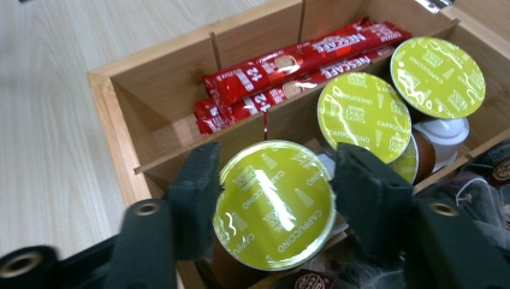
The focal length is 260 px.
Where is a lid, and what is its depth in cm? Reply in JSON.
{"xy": [273, 222], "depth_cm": 8.5}
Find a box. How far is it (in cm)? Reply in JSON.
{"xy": [147, 87], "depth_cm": 17.4}
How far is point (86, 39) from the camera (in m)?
0.282
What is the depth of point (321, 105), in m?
0.137
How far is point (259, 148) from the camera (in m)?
0.097
